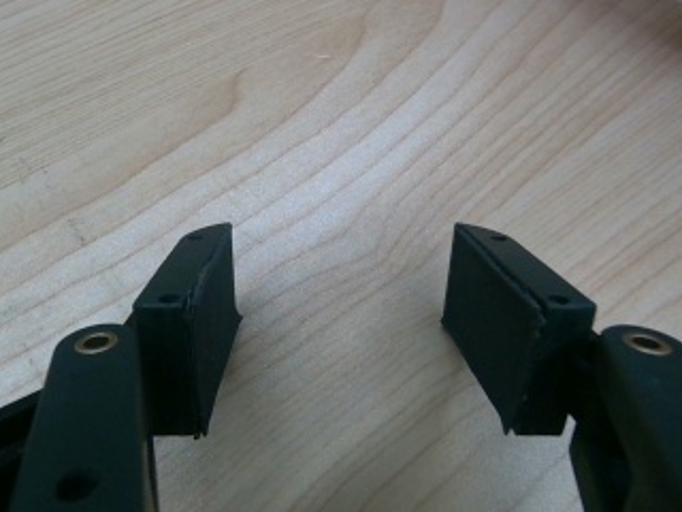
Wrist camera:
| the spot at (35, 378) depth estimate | 97 millimeters |
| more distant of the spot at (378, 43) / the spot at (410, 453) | the spot at (378, 43) |
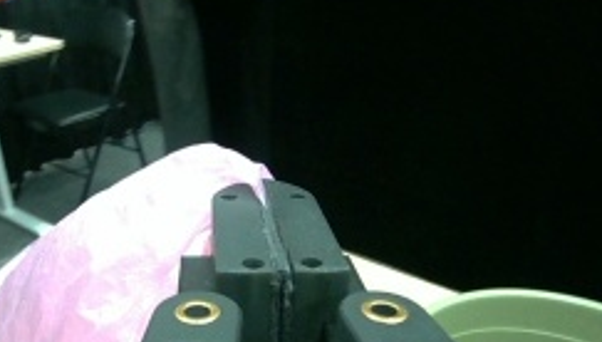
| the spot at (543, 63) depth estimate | 1227 millimeters |
